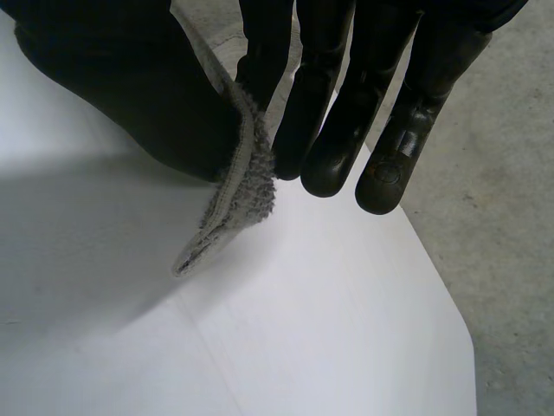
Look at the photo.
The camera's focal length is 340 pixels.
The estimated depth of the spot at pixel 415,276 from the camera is 511 millimetres.
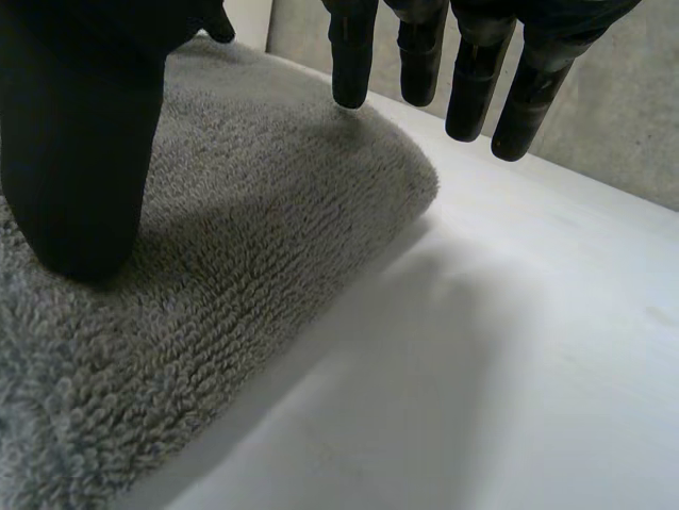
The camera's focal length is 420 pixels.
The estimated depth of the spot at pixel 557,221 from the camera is 337 millimetres.
